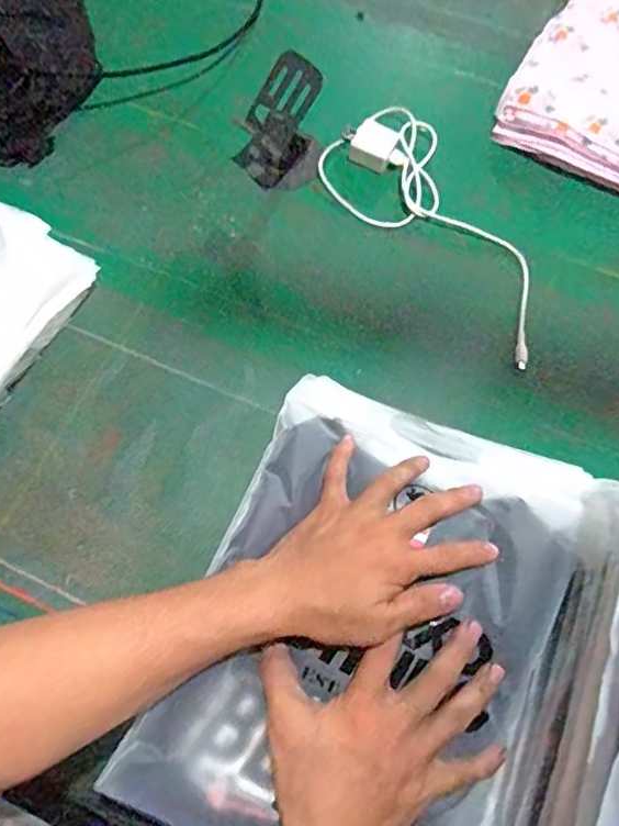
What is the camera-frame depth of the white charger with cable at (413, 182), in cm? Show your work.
Edges: (318, 157), (528, 351)
Real size across the line of sight: about 28.4 cm
Size in the image = sqrt((528 - 318)^2 + (351 - 157)^2) = 286 px
Focal length: about 620 px
Depth = focal length * real size / size in the image = 620 * 28.4 / 286 = 61.6 cm
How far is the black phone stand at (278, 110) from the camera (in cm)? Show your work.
Edges: (302, 56), (262, 189)
Real size across the line of sight: about 13.8 cm
Size in the image = sqrt((302 - 262)^2 + (189 - 56)^2) = 139 px
Depth = focal length * real size / size in the image = 620 * 13.8 / 139 = 61.6 cm
